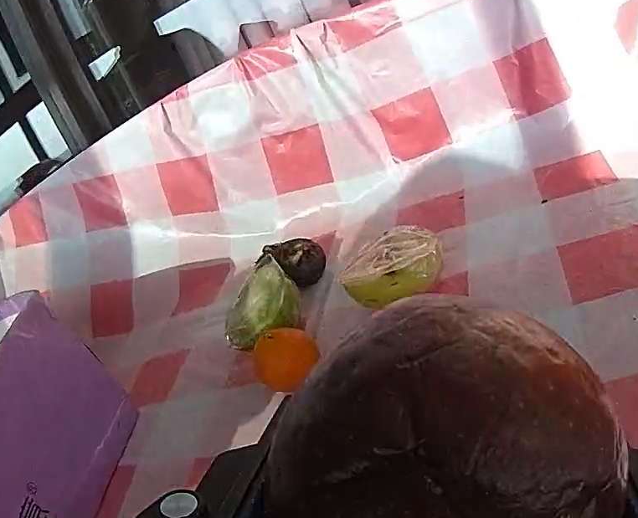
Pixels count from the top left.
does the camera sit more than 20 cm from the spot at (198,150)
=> Yes
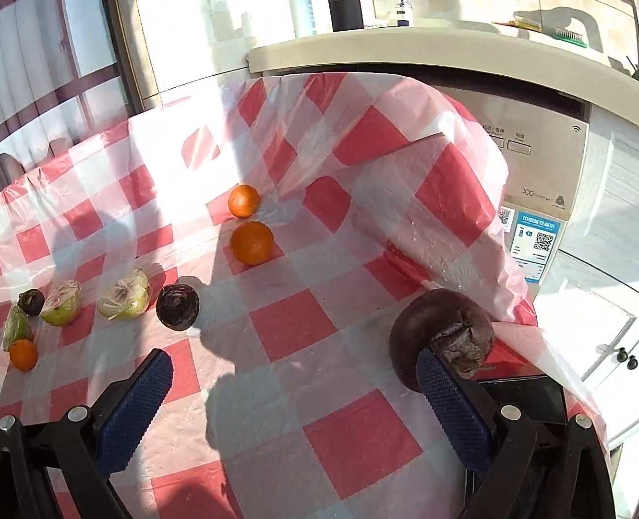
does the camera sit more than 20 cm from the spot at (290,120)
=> Yes
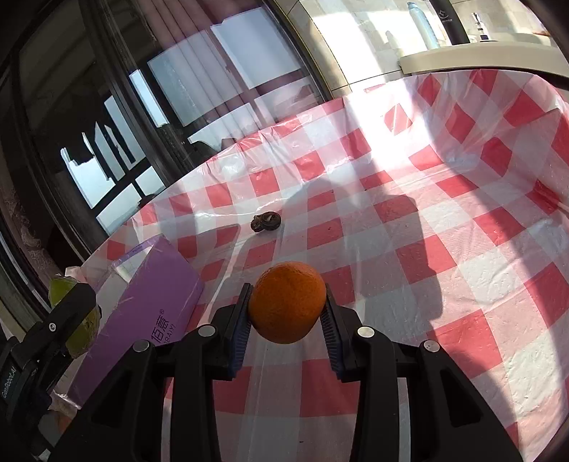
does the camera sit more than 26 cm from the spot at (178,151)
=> Yes
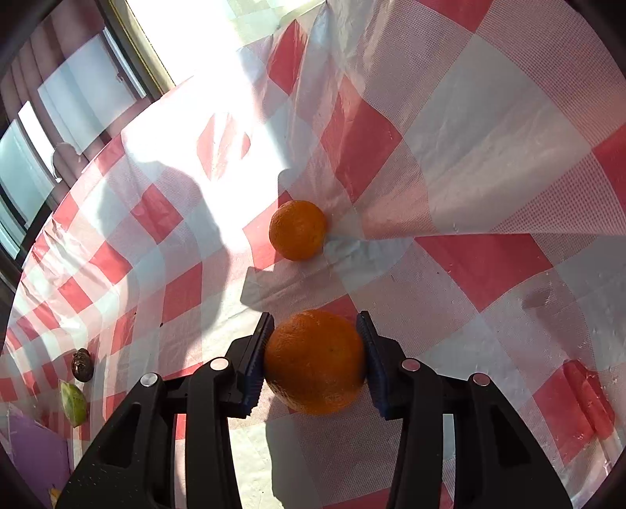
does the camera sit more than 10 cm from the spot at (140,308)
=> Yes
